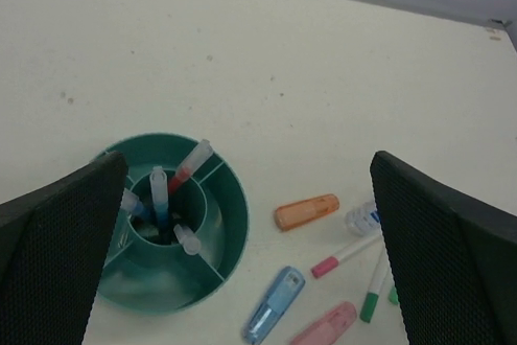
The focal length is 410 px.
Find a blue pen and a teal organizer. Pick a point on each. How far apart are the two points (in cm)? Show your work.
Blue pen: pixel (286, 286), depth: about 41.8 cm
Teal organizer: pixel (149, 277), depth: about 37.0 cm
Gap in the image plane: about 13.1 cm
Depth gap = 41.8 - 37.0 = 4.8 cm
Straight-line distance = sqrt(gap in the image plane^2 + depth gap^2) = sqrt(13.1^2 + 4.8^2) = 14.0 cm
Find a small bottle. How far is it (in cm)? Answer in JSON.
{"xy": [362, 220], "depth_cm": 46.3}
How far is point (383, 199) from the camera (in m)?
0.136
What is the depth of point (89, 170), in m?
0.123
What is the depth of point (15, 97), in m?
0.430
